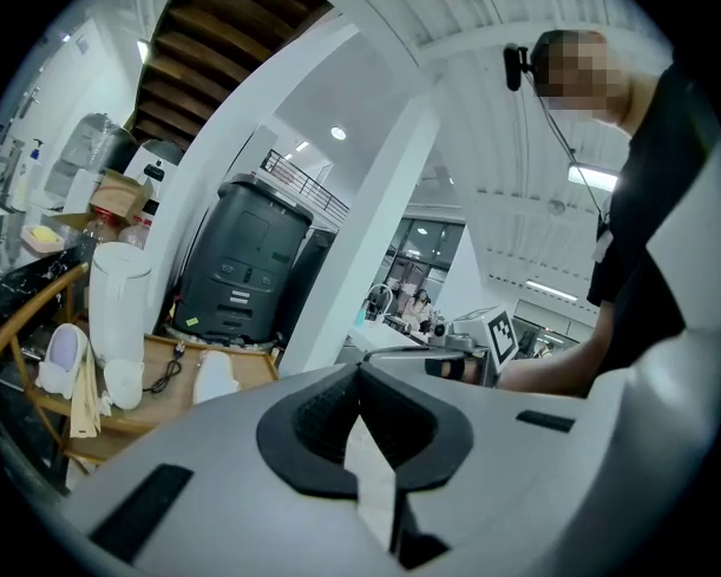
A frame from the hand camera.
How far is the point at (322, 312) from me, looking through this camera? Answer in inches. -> Roughly 36.7 inches.
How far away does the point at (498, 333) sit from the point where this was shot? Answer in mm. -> Roughly 174 millimetres.
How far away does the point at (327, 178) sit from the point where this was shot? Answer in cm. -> Roughly 521.9 centimetres.
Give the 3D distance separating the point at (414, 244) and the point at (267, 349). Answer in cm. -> Roughly 696.4 centimetres.
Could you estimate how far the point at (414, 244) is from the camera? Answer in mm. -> Roughly 7034 millimetres.
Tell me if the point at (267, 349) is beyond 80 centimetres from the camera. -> Yes.
